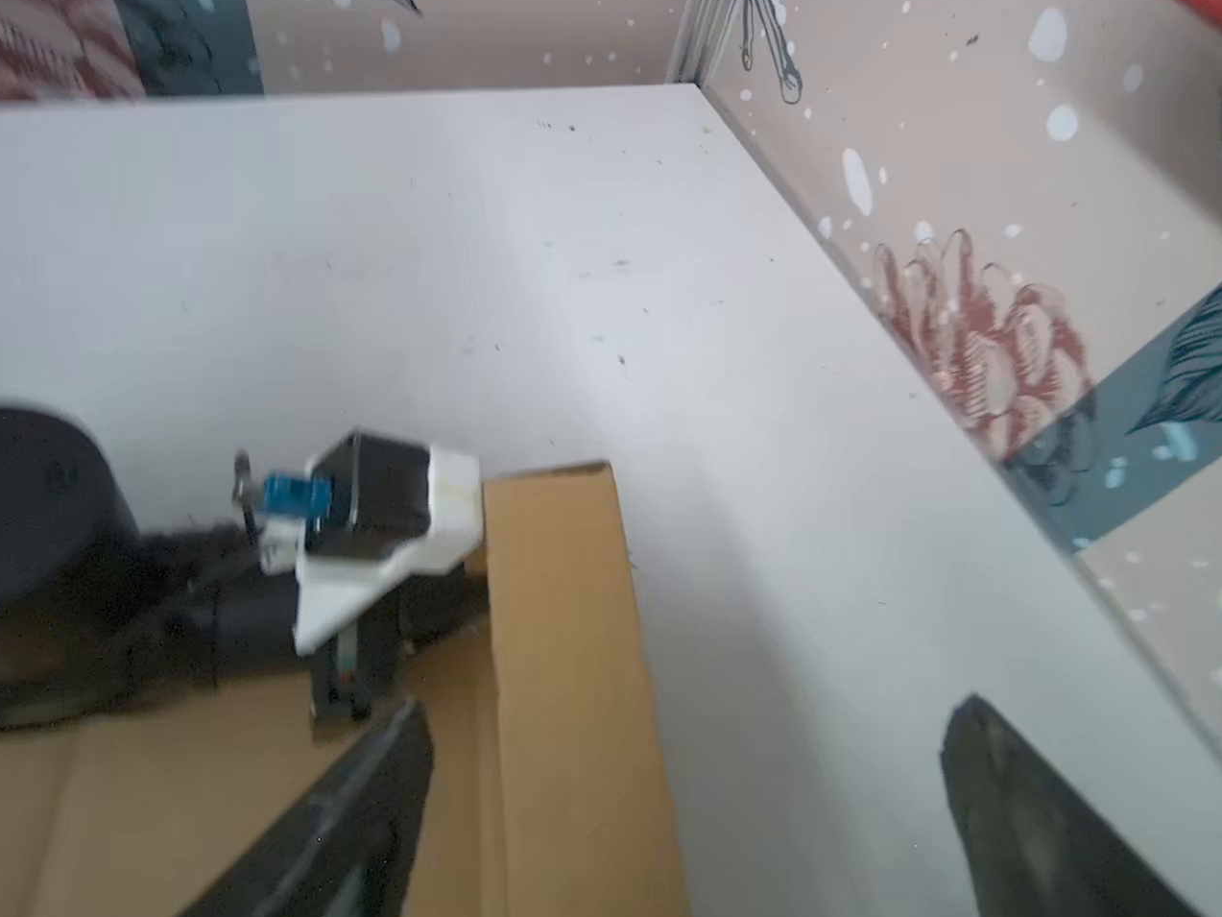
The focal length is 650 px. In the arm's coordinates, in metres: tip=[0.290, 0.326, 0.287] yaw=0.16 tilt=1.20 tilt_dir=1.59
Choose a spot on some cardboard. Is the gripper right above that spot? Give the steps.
Cardboard: at (57, 839)
Where the gripper would land: (553, 833)
Offset right in the image ~ -0.169 m
Offset up in the image ~ 0.009 m
Image right, in the arm's axes = (cos(yaw), sin(yaw)) = (cos(0.16), sin(0.16)) = (0.987, 0.159)
Image up, in the arm's axes = (-sin(yaw), cos(yaw)) = (-0.159, 0.987)
Move = offset right * image right + offset up * image up = -0.169 * (0.987, 0.159) + 0.009 * (-0.159, 0.987) = (-0.168, -0.018) m
Target = tip + move = (0.290, 0.326) + (-0.168, -0.018) = (0.122, 0.308) m
Length of the move = sqrt((-0.168)**2 + (-0.018)**2) = 0.169 m
Lined up (within 0.02 m)? 0.169 >= 0.02, so no
